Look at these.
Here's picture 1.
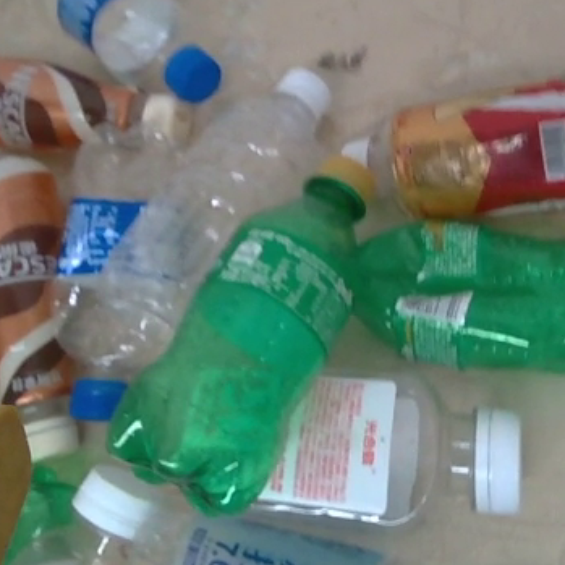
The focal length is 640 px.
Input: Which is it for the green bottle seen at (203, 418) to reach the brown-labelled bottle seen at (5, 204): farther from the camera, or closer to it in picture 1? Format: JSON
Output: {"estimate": "farther"}
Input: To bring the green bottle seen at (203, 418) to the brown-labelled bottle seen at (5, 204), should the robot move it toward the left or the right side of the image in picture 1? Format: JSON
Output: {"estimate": "left"}
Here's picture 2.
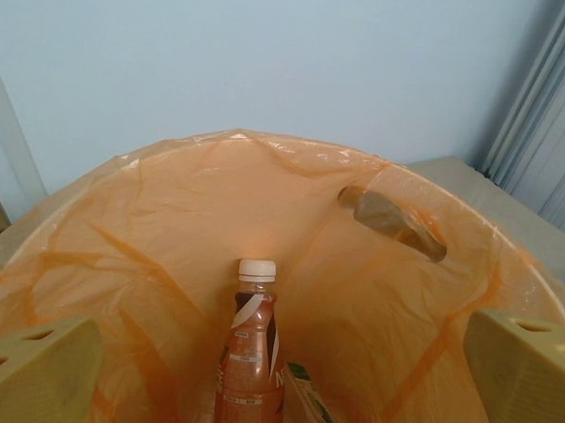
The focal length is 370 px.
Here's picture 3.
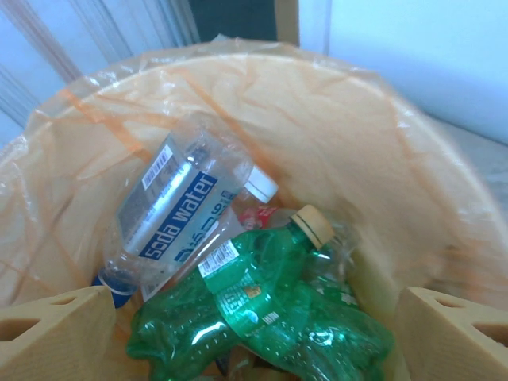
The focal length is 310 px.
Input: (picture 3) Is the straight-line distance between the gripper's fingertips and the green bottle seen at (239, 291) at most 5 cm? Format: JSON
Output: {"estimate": false}
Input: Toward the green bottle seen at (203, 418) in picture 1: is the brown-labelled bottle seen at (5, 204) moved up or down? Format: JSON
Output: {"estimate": "down"}
